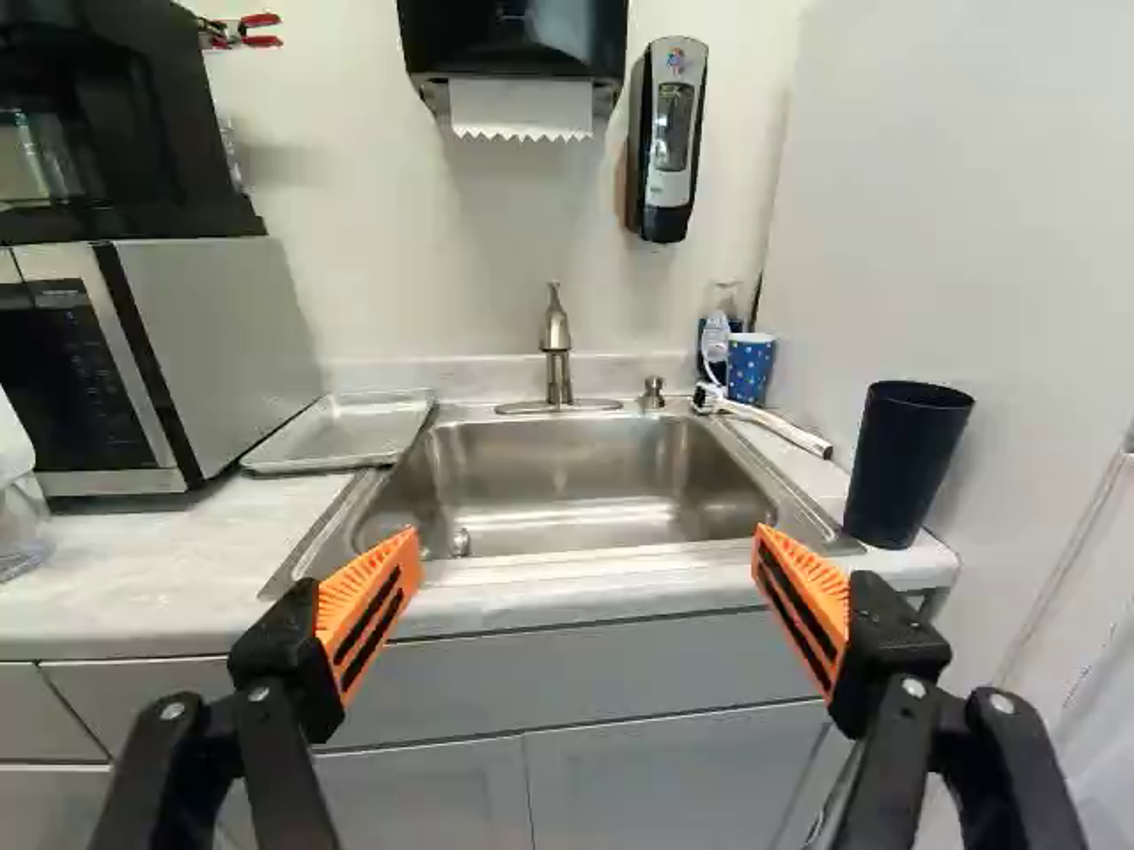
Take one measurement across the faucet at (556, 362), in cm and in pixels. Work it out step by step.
Actual size ~ 24.3 cm
Opposite edges: (553, 282), (559, 411)
Size in pixels = sqrt((559 - 553)**2 + (411 - 282)**2) = 129 px
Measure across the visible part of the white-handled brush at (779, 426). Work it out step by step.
Actual size ~ 26.4 cm
Opposite edges: (693, 395), (831, 445)
Size in pixels = sqrt((831 - 693)**2 + (445 - 395)**2) = 147 px
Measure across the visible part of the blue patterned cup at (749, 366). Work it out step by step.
Actual size ~ 13.0 cm
Opposite edges: (746, 402), (753, 333)
Size in pixels = sqrt((753 - 746)**2 + (402 - 333)**2) = 69 px
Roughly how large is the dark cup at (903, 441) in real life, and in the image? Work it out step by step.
Actual size ~ 18.0 cm
Opposite edges: (863, 541), (926, 385)
Size in pixels = sqrt((926 - 863)**2 + (541 - 385)**2) = 168 px
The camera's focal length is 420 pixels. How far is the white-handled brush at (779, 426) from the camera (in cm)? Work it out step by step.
Distance from the camera = focal length * actual size / size in pixels = 420 * 26.4 / 147 = 75.4 cm
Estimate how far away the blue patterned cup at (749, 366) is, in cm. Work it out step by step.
Distance from the camera = focal length * actual size / size in pixels = 420 * 13.0 / 69 = 79.1 cm
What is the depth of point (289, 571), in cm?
43.7
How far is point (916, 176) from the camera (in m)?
0.484
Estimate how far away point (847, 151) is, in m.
0.596
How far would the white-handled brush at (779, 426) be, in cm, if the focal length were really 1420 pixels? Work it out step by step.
Distance from the camera = focal length * actual size / size in pixels = 1420 * 26.4 / 147 = 255.0 cm
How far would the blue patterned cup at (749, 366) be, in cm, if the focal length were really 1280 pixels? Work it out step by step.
Distance from the camera = focal length * actual size / size in pixels = 1280 * 13.0 / 69 = 241.2 cm
